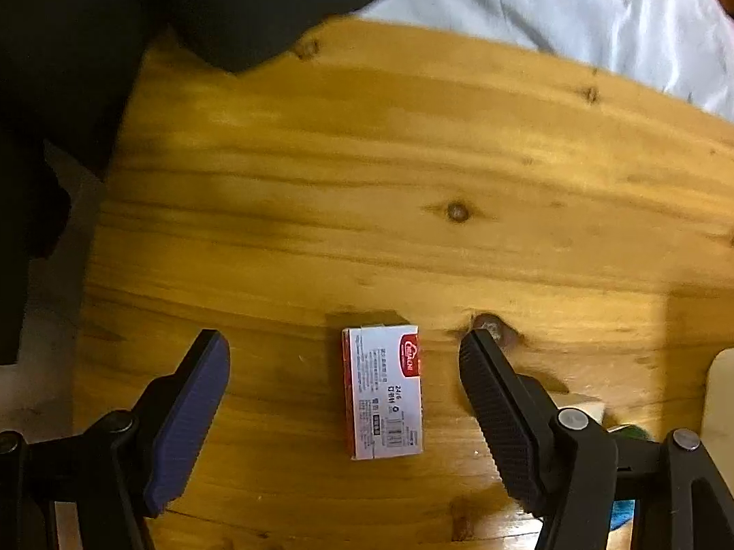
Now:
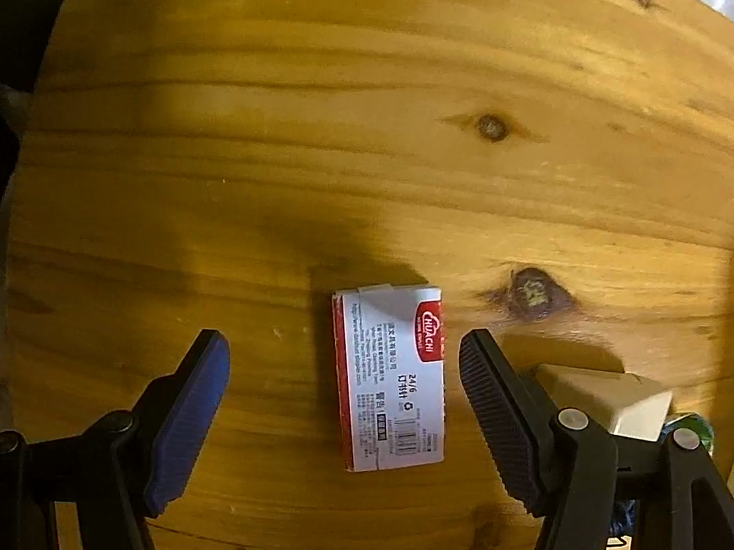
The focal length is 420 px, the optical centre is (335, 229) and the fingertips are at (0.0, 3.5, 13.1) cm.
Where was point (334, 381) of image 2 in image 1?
[343, 392]
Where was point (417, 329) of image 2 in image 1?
[401, 354]
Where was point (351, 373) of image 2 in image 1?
[355, 384]
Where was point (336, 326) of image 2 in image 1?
[344, 352]
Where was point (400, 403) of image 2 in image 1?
[389, 407]
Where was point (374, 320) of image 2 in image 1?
[371, 347]
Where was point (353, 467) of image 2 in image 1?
[355, 456]
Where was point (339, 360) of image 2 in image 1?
[346, 376]
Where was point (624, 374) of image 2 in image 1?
[569, 394]
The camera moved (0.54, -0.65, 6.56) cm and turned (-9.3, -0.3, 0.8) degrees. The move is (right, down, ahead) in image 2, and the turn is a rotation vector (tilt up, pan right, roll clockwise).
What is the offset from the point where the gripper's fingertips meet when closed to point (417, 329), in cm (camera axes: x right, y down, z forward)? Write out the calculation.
In image 1: (401, 354)
Lens distortion: small
Corrected for the turn = (401, 354) rotated by (9.3, 0.3, -0.8) degrees = (402, 282)
Parallax in y = 282 - 329 = -47 px
Pixels from centre = 282 - 229 = 53 px
Depth = (focal length * move down - pixels from centre * move ahead) / parallax = (420 * (-0.65) - 53 * 6.56) / (-47) = (-273 - 347.68) / (-47) = -620.68 / (-47) = 13.2 cm
Right of the camera ≈ 2.7 cm
Down from the camera ≈ 3.3 cm
From the fingertips = (right, down, depth) - fingertips = (2.7, 3.3, 13.2) - (0.0, 3.5, 13.1) = (2.7, -0.2, 0.1) cm
If I closed now, would that point be between the fingertips? maybe
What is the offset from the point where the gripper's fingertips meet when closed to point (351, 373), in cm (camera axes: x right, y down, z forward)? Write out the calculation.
In image 1: (355, 384)
Lens distortion: small
Corrected for the turn = (355, 384) rotated by (9.3, 0.3, -0.8) degrees = (358, 310)
Parallax in y = 310 - 373 = -63 px
Pixels from centre = 310 - 229 = 81 px
Depth = (focal length * move down - pixels from centre * move ahead) / parallax = (420 * (-0.65) - 81 * 6.56) / (-63) = (-273 - 531.36) / (-63) = -804.36 / (-63) = 12.8 cm
Right of the camera ≈ 0.5 cm
Down from the camera ≈ 4.6 cm
From the fingertips = (right, down, depth) - fingertips = (0.5, 4.6, 12.8) - (0.0, 3.5, 13.1) = (0.5, 1.1, -0.3) cm
If I closed now, would that point be between the fingertips? maybe
